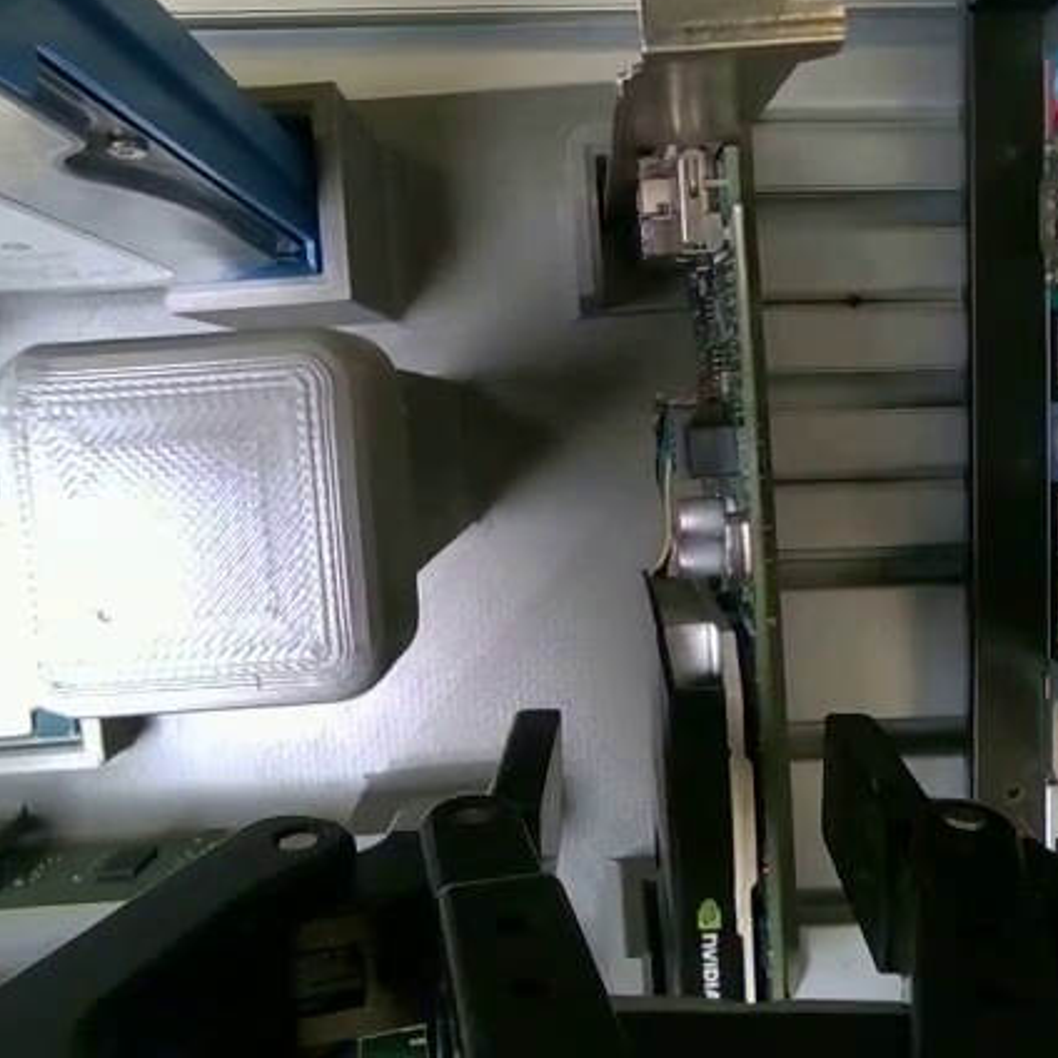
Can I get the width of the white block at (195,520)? 0.029 m.
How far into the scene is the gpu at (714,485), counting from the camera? 0.143 m.
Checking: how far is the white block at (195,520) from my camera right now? 0.072 m.
